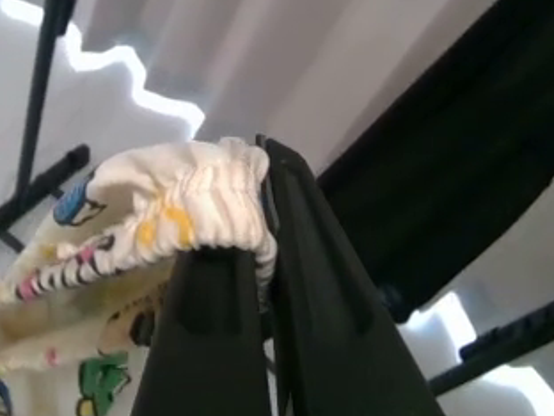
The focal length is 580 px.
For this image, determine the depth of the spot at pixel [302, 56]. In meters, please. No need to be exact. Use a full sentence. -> The distance between the lens and the spot at pixel [302, 56] is 1.2 m.
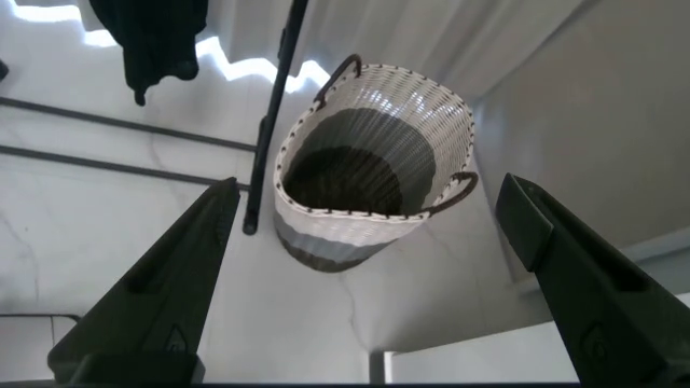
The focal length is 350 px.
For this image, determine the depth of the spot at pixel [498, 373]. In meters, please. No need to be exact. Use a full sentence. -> The distance between the lens and the spot at pixel [498, 373] is 0.5 m.
